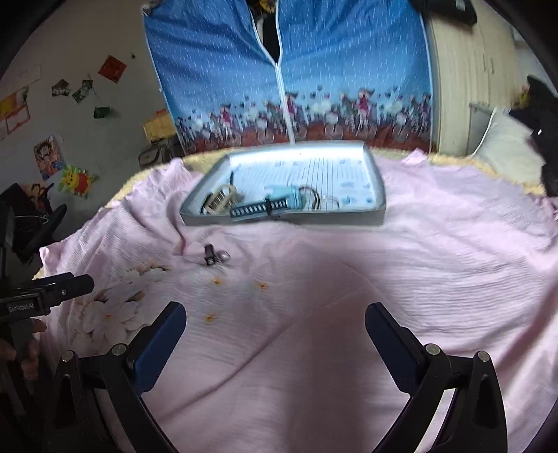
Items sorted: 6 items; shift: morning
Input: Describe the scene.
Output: A bed covered with a wrinkled pink sheet fills most of the view, with black gripper fingers reaching in from the bottom. A grey-rimmed tray holding a few small items sits toward the far side of the bed. Behind it is a blue cover with a floral print along its lower part, and small decorations hang on the wall to the left.
Input: How much distance lies between the pink sheet at pixel [436, 279] and the point at pixel [272, 206], point to point? Roughly is fine.
Output: about 23 cm
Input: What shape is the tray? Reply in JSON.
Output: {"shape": "rectangular with rounded corners"}
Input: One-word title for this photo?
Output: Bedroom
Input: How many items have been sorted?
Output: 6 items
